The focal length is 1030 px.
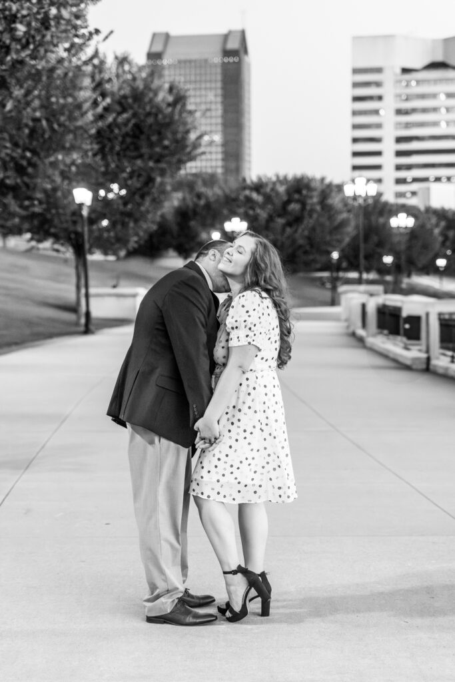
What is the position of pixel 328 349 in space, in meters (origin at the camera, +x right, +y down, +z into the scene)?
(2.57, 0.21, 26.39)

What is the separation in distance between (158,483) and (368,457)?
206 inches

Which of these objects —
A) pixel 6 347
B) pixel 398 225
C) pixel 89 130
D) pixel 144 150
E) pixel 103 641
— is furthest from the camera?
pixel 398 225

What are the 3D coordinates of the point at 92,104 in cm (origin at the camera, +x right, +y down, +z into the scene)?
(-478, -835, 3656)

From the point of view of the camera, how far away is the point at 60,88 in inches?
1007

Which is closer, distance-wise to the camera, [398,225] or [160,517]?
[160,517]

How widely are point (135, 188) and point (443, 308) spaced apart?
22424 mm

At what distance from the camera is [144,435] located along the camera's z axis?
4672mm

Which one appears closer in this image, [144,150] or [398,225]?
[144,150]

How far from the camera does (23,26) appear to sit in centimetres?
2055

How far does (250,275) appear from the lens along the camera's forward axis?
4695 mm

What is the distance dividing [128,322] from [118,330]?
348 inches

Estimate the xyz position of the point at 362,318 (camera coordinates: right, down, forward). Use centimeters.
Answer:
(446, -74, 3425)

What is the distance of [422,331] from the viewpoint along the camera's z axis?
20891 mm

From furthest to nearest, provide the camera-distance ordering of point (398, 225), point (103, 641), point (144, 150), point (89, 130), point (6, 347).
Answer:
1. point (398, 225)
2. point (144, 150)
3. point (89, 130)
4. point (6, 347)
5. point (103, 641)

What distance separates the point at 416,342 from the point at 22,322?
21498mm

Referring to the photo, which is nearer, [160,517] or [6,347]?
[160,517]

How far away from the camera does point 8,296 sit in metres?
52.3

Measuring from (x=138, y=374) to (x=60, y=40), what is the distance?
18423 millimetres

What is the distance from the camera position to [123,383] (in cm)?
478

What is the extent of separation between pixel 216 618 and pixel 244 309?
1.42 metres

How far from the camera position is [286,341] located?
4.91 meters

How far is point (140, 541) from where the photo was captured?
474 cm
